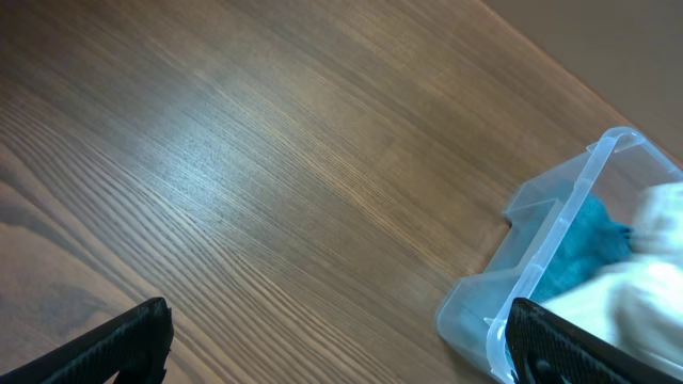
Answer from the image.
Prompt: Depth of the surface at (210, 166) from the viewer (cm)? Round it. Tell me briefly.
Response: About 38 centimetres.

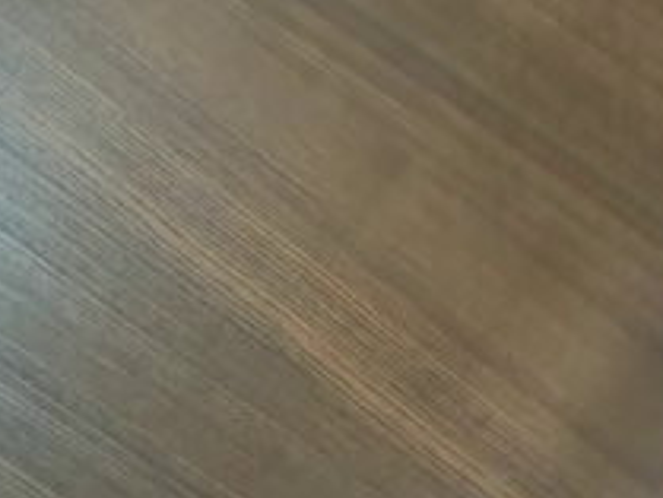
Prompt: Depth of the surface at (496, 160) from the viewer (cm)? Round it. Tell me briefly.
Response: About 45 centimetres.

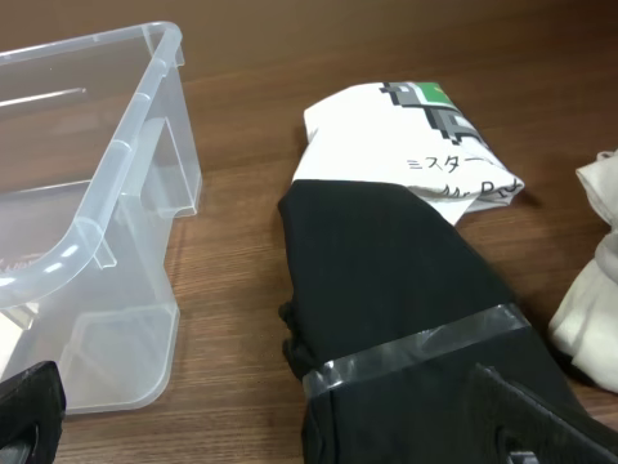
Prompt: Depth of the surface at (560, 120) from the viewer (cm)? Round it. Tell me briefly.
Response: About 40 centimetres.

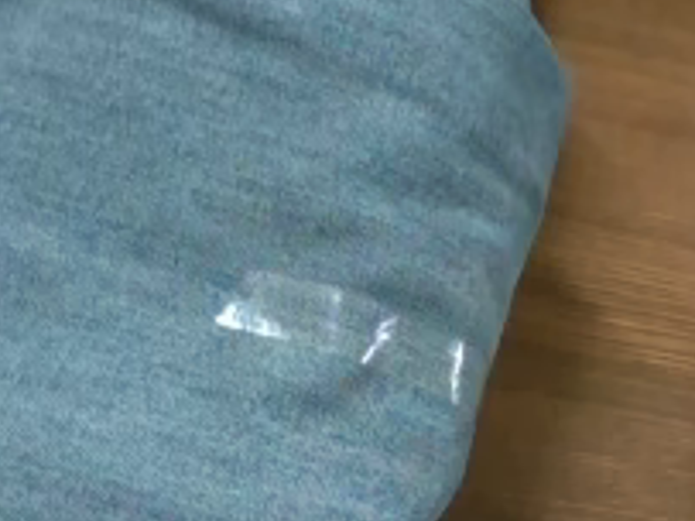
Prompt: Depth of the surface at (474, 241) from the viewer (cm)? Round it. Tell me briefly.
Response: About 24 centimetres.

